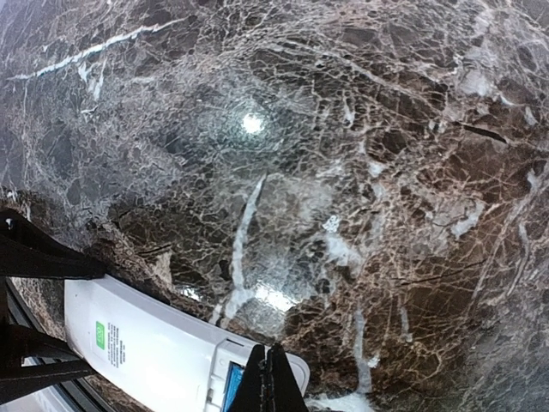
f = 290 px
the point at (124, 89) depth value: 14.0 cm
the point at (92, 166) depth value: 14.9 cm
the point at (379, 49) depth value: 9.4 cm
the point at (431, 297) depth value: 8.8 cm
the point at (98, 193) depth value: 14.6 cm
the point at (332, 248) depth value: 10.2 cm
